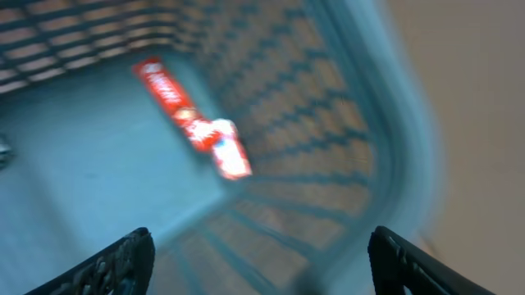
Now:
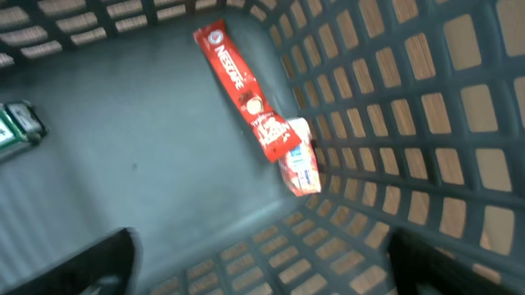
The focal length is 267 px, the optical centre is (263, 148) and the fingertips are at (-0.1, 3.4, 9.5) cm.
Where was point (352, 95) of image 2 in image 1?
[261, 92]
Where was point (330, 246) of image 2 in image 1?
[265, 215]
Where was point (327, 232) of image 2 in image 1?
[263, 205]
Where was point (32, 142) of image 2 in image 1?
[3, 163]
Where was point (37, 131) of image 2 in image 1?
[7, 153]
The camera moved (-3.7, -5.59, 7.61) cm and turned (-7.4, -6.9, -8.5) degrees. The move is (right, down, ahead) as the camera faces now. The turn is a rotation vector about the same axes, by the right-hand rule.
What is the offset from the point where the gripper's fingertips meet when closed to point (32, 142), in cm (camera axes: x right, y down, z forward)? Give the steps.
In image 1: (3, 163)
Lens distortion: small
With the camera's turn undone = (3, 163) rotated by (7.4, 6.9, 8.5) degrees = (60, 96)
Disparity in y = 96 − 142 = -46 px
Pixels from centre = 96 − 148 = -52 px
Depth = (focal length × move down − pixels from centre × move ahead) / disparity = (267 × (-5.59) − (-52) × 7.61) / (-46) = (-1492.53 − (-395.72)) / (-46) = -1096.81 / (-46) = 23.8 cm
Right of the camera ≈ -20.9 cm
Down from the camera ≈ -0.5 cm
Offset = (right, down, depth) − fingertips = (-20.9, -0.5, 23.8) − (-0.1, 3.4, 9.5) = (-20.8, -3.9, 14.3) cm
Between the fingers? no
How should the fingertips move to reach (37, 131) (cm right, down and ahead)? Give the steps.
In image 1: (7, 153)
Lens distortion: small
With the camera's turn undone = (7, 153) rotated by (7.4, 6.9, 8.5) degrees = (64, 87)
Disparity in y = 87 − 131 = -44 px
Pixels from centre = 87 − 148 = -61 px
Depth = (focal length × move down − pixels from centre × move ahead) / disparity = (267 × (-5.59) − (-61) × 7.61) / (-44) = (-1492.53 − (-464.21)) / (-44) = -1028.32 / (-44) = 23.4 cm
Right of the camera ≈ -20.1 cm
Down from the camera ≈ -1.5 cm
Offset = (right, down, depth) − fingertips = (-20.1, -1.5, 23.4) − (-0.1, 3.4, 9.5) = (-20.0, -4.9, 13.9) cm
Between the fingers? no
